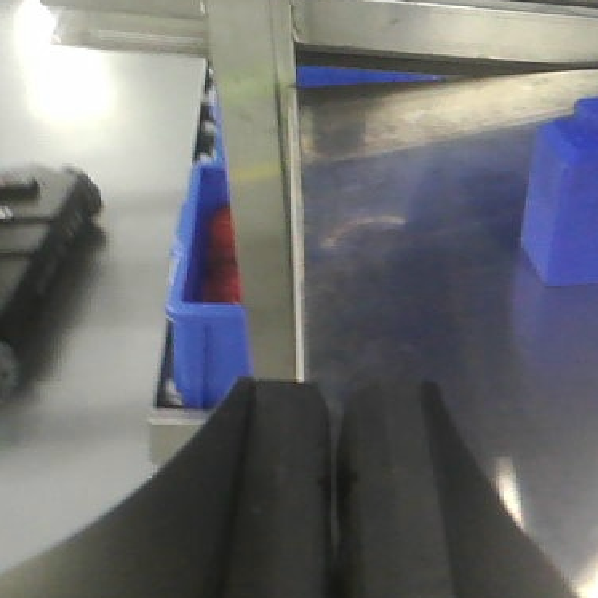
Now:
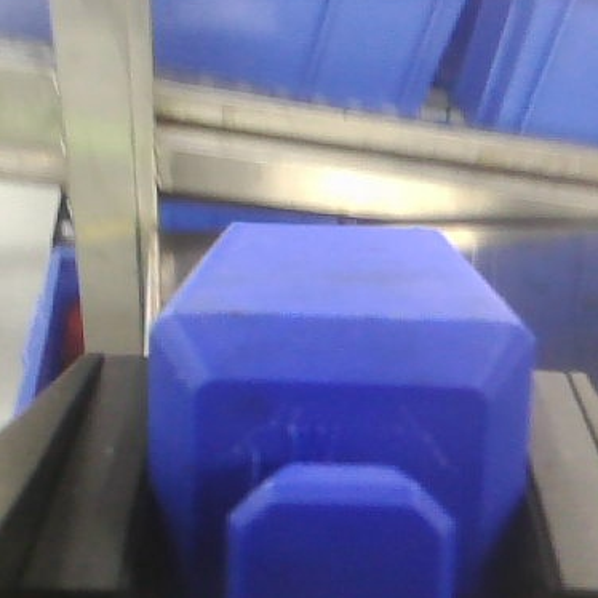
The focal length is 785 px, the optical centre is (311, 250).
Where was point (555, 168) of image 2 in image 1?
out of view
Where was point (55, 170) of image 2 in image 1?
[195, 41]
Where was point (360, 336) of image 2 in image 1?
out of view
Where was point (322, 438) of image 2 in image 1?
out of view
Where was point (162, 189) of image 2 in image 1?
[298, 44]
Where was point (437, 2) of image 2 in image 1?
out of view
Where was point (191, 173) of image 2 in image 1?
[326, 24]
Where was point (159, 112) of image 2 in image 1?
out of view
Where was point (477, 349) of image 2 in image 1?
out of view
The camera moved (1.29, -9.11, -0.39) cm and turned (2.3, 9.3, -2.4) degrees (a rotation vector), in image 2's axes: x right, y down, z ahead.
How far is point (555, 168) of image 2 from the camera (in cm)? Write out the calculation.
Same point in image 1: out of view, so can't triangulate
Depth ≈ 73.0 cm
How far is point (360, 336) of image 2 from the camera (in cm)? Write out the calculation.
Same point in image 1: out of view, so can't triangulate
Depth ≈ 8.1 cm
